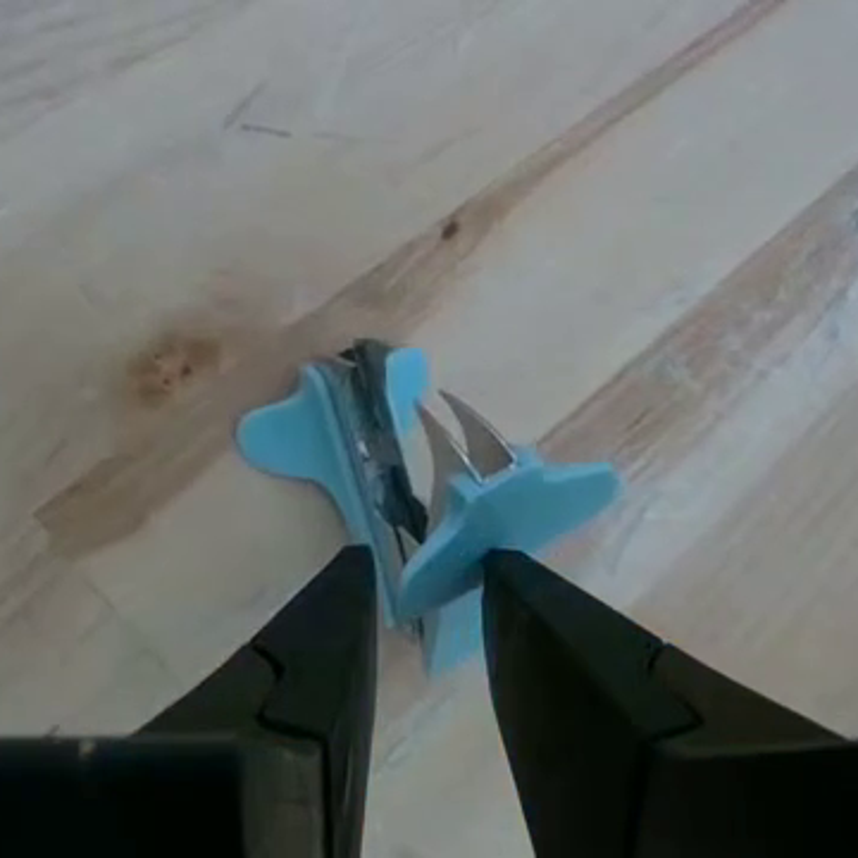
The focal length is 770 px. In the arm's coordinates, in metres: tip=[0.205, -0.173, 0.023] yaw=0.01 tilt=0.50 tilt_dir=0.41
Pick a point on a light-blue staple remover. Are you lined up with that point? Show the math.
Light-blue staple remover: at (513, 501)
Where the gripper would land: (423, 572)
Gap right in the picture ~ 0.015 m
Gap up in the picture ~ 0.009 m
Picture right, in the arm's axes = (cos(yaw), sin(yaw)) = (cos(0.01), sin(0.01)) = (1.000, 0.010)
Picture up, in the arm's axes = (-sin(yaw), cos(yaw)) = (-0.010, 1.000)
Move = gap right * picture right + gap up * picture up = 0.015 * (1.000, 0.010) + 0.009 * (-0.010, 1.000) = (0.015, 0.009) m
Goal = tip + move = (0.205, -0.173) + (0.015, 0.009) = (0.220, -0.164) m
Length of the move = sqrt(0.015**2 + 0.009**2) = 0.017 m
Lined up (within 0.02 m)? 0.017 < 0.02, so yes
